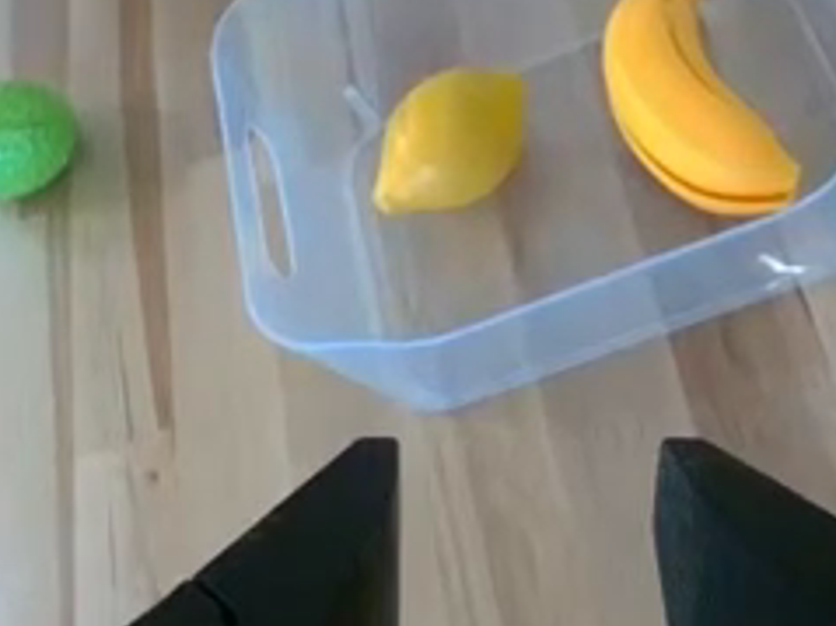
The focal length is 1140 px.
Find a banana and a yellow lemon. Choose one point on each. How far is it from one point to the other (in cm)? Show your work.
Banana: pixel (690, 96), depth ≈ 34.1 cm
Yellow lemon: pixel (449, 141), depth ≈ 37.6 cm
Gap in the image plane ≈ 7.3 cm
Depth gap = 37.6 - 34.1 = 3.5 cm
Total distance = sqrt(gap in the image plane^2 + depth gap^2) = sqrt(7.3^2 + 3.5^2) = 8.1 cm
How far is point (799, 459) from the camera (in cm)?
32.2
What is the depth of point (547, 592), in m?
0.33
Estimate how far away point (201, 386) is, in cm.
40.3
